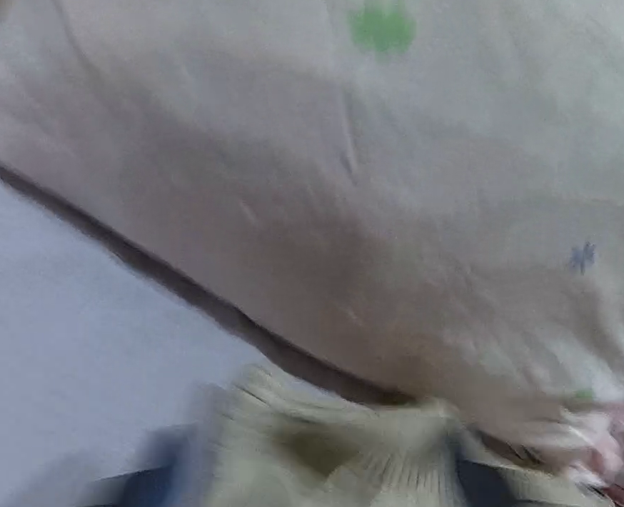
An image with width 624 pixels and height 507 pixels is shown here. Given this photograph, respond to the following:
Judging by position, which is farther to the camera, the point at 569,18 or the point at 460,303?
the point at 460,303

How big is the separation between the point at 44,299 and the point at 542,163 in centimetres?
18.5

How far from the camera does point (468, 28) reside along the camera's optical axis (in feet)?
0.410

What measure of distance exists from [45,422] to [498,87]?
17.9 cm

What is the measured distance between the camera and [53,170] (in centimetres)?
15.0

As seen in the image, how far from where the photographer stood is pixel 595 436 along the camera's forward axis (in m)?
0.240

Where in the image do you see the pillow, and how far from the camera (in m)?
(353, 153), 0.142 m

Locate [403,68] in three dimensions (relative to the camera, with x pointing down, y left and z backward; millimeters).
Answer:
(-60, -28, -131)

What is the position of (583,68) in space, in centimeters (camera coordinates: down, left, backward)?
(-7.4, -10.0, -13.4)

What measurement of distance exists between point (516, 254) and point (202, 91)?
0.130m

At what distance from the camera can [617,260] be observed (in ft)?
0.575

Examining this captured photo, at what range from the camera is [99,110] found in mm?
138

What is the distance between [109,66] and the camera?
13.2 cm

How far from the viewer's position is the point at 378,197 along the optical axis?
14.9cm

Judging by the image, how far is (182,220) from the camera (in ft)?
0.509

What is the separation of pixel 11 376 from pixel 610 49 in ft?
0.801
